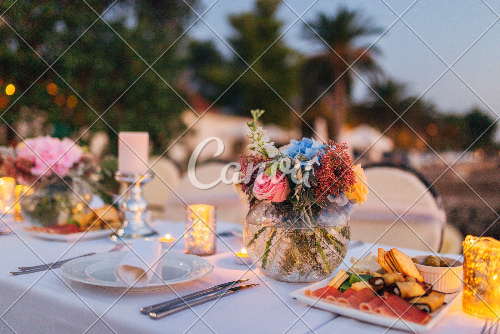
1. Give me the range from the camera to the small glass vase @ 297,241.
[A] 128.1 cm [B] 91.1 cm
B
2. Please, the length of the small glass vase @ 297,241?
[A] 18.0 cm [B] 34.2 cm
A
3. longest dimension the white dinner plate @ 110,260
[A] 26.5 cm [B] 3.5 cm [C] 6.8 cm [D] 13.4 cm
A
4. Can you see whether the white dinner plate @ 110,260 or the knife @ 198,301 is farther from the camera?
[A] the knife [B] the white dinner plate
B
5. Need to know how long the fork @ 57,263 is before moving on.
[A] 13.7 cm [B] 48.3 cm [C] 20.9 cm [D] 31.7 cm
C
